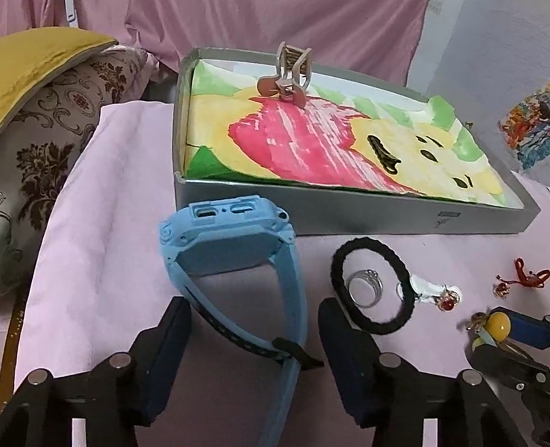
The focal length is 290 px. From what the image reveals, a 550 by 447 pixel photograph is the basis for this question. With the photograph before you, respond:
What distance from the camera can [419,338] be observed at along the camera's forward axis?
13.7cm

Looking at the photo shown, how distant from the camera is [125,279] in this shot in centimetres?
12.2

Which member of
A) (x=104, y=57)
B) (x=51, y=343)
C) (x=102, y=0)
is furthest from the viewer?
(x=102, y=0)

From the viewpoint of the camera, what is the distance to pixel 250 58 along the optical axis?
0.302 metres

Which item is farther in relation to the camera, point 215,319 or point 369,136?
point 369,136

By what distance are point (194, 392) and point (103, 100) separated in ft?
2.147

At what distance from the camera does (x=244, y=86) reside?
28.8cm

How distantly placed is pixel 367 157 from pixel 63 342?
0.247m

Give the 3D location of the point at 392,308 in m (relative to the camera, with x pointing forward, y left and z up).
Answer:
(0.146, -0.064, -0.046)

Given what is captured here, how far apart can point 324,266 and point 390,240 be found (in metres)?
0.054

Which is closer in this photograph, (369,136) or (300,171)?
(300,171)

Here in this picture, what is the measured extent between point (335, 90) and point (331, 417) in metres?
0.352

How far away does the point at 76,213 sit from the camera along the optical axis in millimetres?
133

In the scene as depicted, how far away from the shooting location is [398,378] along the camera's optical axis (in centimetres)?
6.7

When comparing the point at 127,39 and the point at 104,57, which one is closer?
the point at 104,57

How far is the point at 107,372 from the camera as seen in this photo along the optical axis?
62mm

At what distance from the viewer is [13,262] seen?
0.299 metres

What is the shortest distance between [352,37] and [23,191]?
4.302ft

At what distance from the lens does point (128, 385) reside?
2.47 inches

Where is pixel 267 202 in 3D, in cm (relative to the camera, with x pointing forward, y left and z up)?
(11.8, 0.3, 0.8)

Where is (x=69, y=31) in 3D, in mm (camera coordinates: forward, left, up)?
(449, 469, 459)

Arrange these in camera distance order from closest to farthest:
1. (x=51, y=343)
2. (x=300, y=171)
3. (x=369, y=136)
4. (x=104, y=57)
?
(x=51, y=343) → (x=300, y=171) → (x=369, y=136) → (x=104, y=57)
